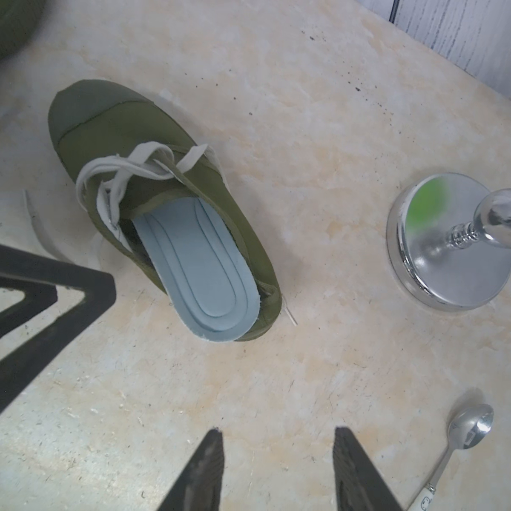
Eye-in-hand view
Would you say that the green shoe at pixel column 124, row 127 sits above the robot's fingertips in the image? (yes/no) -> Yes.
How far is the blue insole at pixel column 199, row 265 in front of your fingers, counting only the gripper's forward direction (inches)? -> Approximately 5in.
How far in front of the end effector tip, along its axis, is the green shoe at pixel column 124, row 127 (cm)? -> The green shoe at pixel column 124, row 127: 18cm.
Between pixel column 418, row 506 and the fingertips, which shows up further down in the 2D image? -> Pixel column 418, row 506 is further down in the 2D image.
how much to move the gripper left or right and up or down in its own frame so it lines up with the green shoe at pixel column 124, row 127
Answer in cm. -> You'd move 13cm left and 8cm up.
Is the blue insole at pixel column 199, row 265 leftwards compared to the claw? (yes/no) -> Yes.
